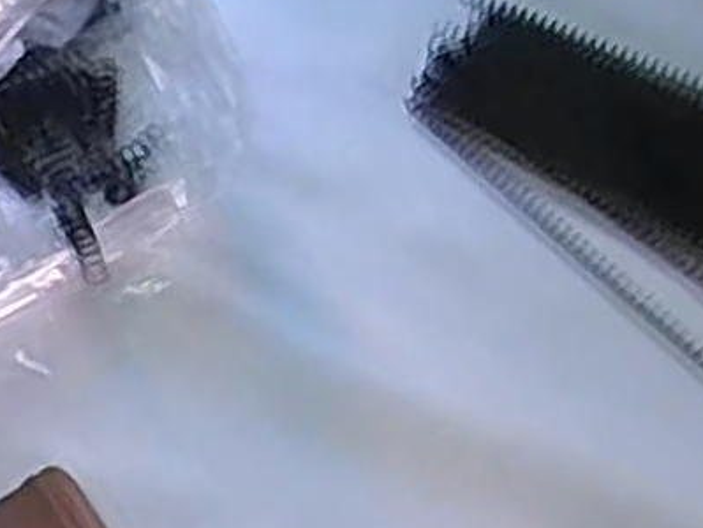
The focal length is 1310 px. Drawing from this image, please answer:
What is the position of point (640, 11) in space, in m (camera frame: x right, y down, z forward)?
(0.187, -0.163, 0.855)

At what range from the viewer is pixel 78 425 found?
24.10 inches

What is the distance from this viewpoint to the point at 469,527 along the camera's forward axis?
1.985 feet

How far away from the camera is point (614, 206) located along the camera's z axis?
71.2 cm

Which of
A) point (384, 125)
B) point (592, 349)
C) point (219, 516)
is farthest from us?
point (384, 125)

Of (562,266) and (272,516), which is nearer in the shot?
(272,516)

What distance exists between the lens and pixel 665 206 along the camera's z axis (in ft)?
2.31

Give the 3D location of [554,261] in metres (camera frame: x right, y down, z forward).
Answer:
(0.106, -0.001, 0.688)

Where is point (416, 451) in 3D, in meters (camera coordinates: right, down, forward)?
(0.031, 0.090, 0.630)

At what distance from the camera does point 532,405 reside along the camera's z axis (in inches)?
25.32

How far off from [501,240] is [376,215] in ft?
0.22

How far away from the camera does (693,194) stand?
70.8cm

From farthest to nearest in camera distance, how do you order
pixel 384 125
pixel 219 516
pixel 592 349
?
pixel 384 125, pixel 592 349, pixel 219 516

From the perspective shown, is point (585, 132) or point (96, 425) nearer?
point (96, 425)

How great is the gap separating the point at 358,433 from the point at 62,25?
29.8 cm

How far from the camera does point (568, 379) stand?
25.57 inches

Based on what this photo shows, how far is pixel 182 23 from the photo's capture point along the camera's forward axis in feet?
2.19

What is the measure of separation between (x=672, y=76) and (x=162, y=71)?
0.933ft

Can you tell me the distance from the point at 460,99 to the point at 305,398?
20.3cm

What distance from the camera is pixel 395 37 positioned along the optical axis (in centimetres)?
76.5

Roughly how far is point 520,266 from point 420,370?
8.1cm

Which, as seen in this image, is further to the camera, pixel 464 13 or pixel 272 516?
pixel 464 13

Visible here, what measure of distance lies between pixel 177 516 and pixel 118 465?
0.126 ft
